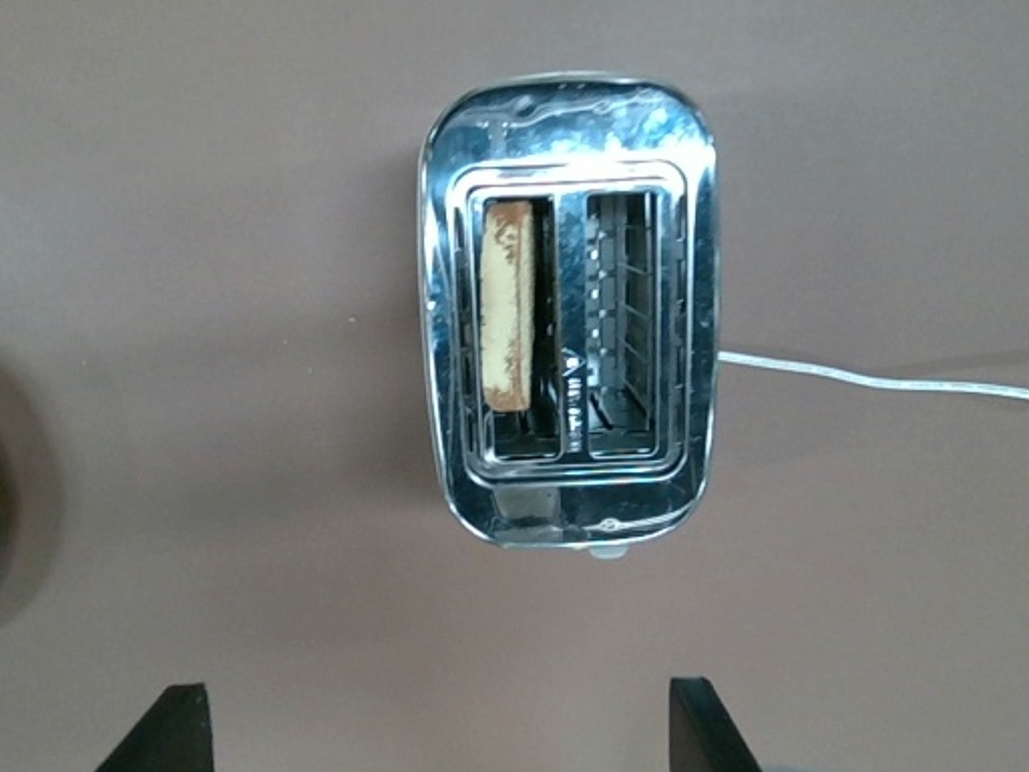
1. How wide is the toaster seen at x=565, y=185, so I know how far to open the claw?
15.3 centimetres wide.
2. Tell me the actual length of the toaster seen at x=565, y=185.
around 24.7 centimetres
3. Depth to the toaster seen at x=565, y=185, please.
38.4 centimetres or so.
